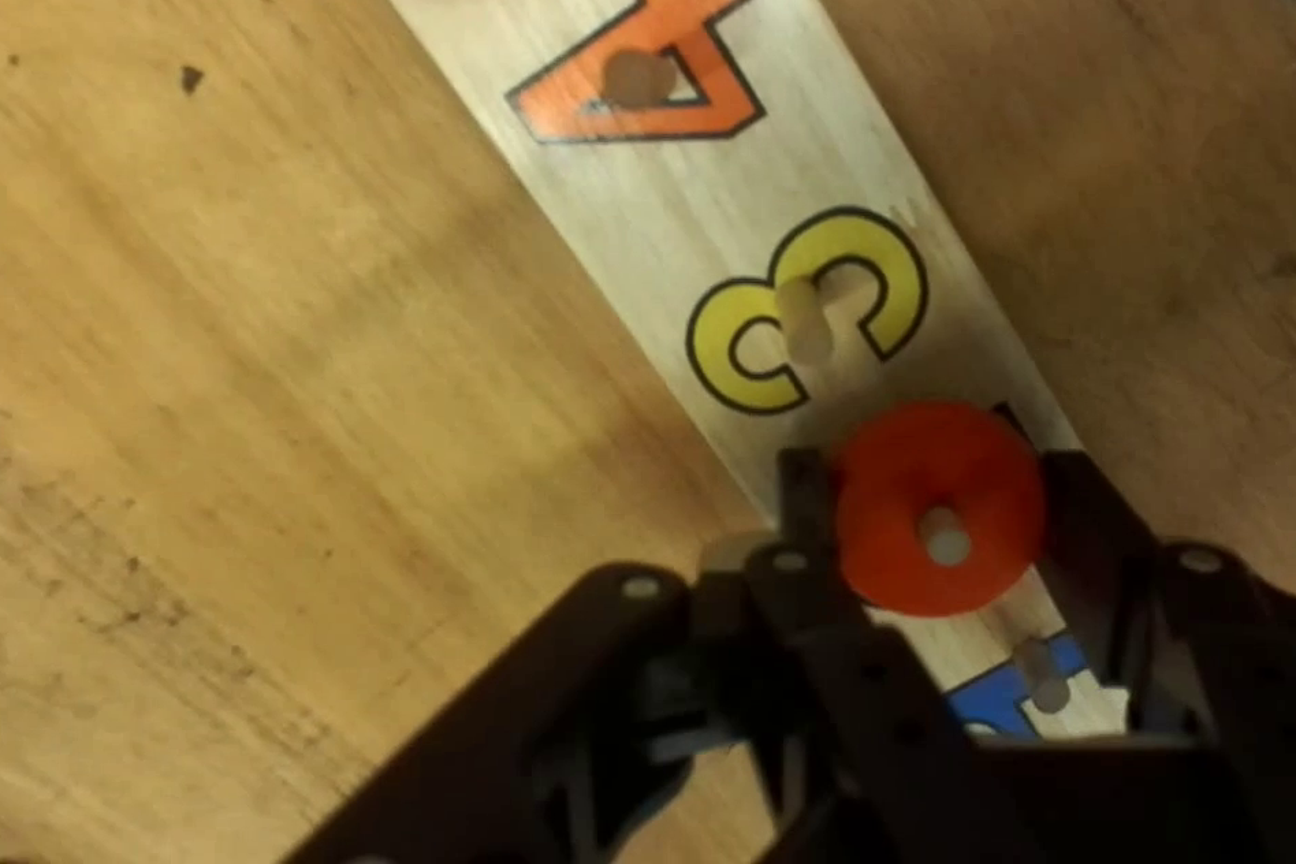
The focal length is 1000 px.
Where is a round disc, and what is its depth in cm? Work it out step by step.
Location: (893, 488)
Opposite edges: (941, 401), (941, 617)
Size in the image = 617 − 401 = 216 px
Physical size ≈ 3.5 cm
Distance from the camera = focal length × physical size ÷ size in the image = 1000 × 3.5 ÷ 216 = 16.2 cm
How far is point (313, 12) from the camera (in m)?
0.16
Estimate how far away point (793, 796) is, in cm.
10.5
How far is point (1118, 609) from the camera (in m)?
0.13
